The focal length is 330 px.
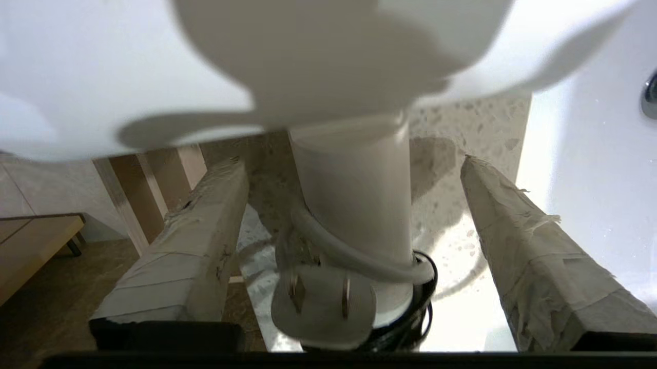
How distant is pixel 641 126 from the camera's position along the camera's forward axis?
267mm

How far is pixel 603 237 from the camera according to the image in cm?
31.3

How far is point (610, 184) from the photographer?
0.289 m

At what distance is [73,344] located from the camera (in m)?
0.811

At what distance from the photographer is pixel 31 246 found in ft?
3.390

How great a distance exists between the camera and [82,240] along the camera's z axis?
1.148m

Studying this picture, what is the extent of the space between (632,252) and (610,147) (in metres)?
0.125

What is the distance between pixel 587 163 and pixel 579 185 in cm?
2.1

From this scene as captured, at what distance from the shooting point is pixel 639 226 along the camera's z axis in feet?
1.013

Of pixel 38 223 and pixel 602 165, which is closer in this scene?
pixel 602 165

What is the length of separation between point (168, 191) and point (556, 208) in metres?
0.653

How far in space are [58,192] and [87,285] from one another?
13.58 inches

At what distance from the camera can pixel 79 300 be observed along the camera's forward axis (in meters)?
0.918

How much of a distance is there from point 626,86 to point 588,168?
0.068 m

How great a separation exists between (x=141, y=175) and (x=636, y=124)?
69.0 cm

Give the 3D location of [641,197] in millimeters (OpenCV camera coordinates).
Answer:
(279, 11, 295)

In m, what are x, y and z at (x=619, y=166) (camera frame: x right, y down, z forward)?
(0.247, -0.016, 0.282)

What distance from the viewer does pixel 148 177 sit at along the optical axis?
2.053 ft

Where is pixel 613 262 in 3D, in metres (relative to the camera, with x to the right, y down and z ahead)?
(0.282, 0.076, 0.328)
